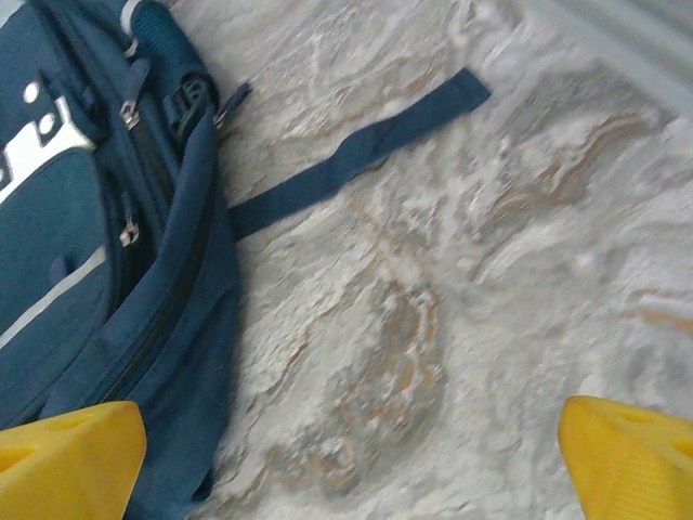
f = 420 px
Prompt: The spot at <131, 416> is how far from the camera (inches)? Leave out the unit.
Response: 3.6

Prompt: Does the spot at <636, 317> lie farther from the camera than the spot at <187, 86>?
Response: nope

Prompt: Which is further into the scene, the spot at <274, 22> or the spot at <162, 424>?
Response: spot at <274, 22>

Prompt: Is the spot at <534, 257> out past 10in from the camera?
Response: nope

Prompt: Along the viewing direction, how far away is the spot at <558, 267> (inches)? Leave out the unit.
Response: 7.1

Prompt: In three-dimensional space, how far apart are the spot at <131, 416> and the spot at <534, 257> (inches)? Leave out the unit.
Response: 6.5

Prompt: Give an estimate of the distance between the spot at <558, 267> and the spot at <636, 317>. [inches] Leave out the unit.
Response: 1.4

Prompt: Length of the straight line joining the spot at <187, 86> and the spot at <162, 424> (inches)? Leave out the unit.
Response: 7.8

